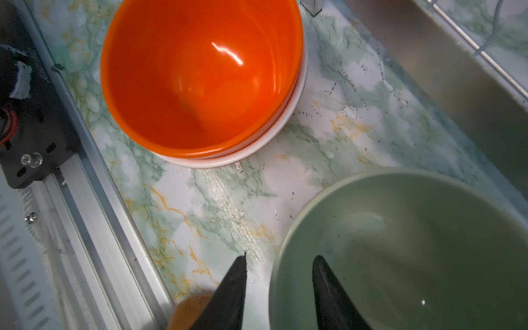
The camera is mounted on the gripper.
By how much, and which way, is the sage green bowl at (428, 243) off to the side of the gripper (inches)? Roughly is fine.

Should be 4 inches to the right.

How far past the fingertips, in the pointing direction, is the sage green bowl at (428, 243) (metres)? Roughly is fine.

Approx. 0.02 metres.

